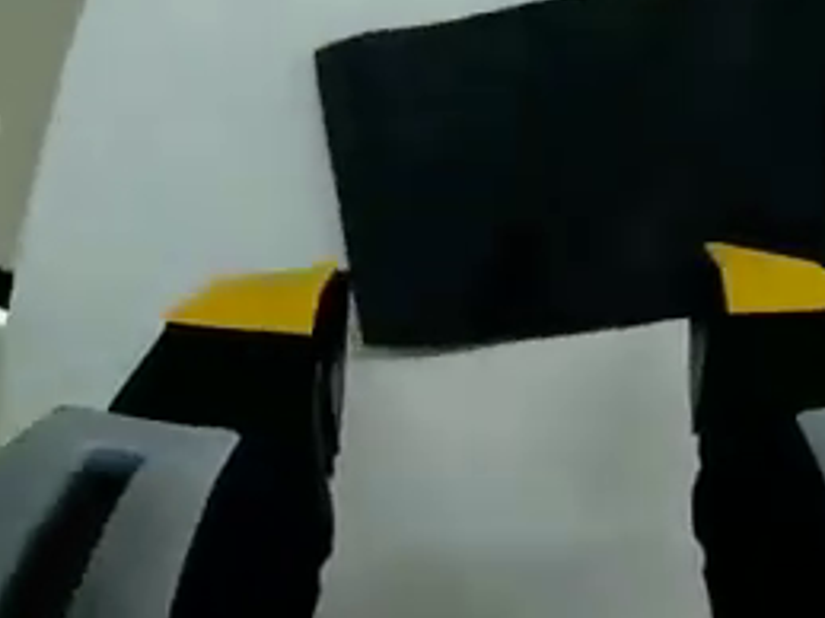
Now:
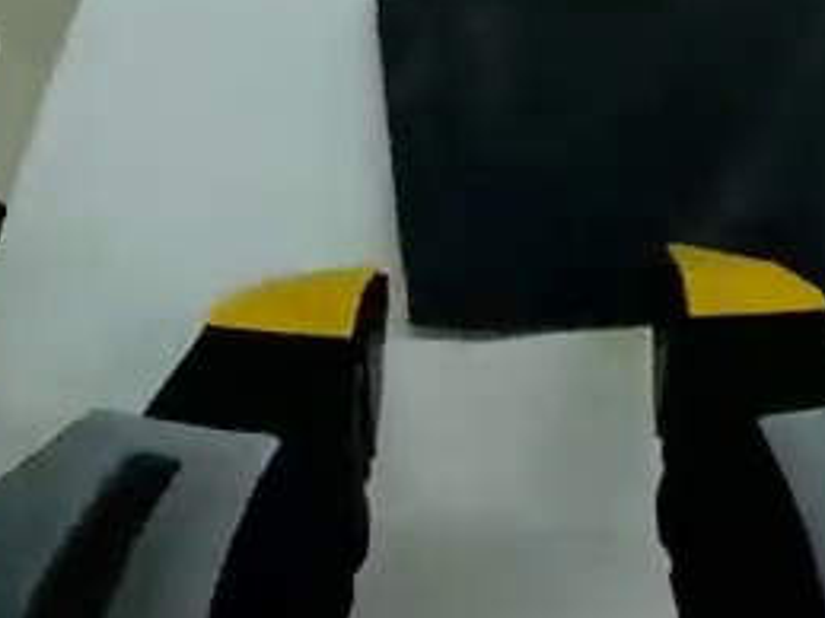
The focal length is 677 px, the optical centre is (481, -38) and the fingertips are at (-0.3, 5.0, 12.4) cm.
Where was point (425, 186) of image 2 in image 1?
[370, 225]
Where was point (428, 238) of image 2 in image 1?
[376, 272]
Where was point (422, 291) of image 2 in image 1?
[376, 311]
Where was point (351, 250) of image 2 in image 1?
[309, 260]
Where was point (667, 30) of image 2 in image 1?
[591, 57]
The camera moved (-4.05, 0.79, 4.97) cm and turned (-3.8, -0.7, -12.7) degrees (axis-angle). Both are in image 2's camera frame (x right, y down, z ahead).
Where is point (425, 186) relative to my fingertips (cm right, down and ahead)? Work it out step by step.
In image 1: (370, 225)
Lens distortion: too large to triangulate
Estimated depth ≈ 14.5 cm
Right of the camera ≈ -1.3 cm
Down from the camera ≈ 5.0 cm
From the fingertips = (right, down, depth) − fingertips = (-1.3, 5.0, 14.5) − (-0.3, 5.0, 12.4) = (-1.0, 0.0, 2.1) cm
Would the fingertips close on that exact spot? no
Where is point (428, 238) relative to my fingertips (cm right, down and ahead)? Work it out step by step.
In image 1: (376, 272)
Lens distortion: too large to triangulate
Estimated depth ≈ 13.7 cm
Right of the camera ≈ -1.1 cm
Down from the camera ≈ 6.0 cm
From the fingertips = (right, down, depth) − fingertips = (-1.1, 6.0, 13.7) − (-0.3, 5.0, 12.4) = (-0.8, 1.0, 1.3) cm
Would the fingertips close on that exact spot? maybe
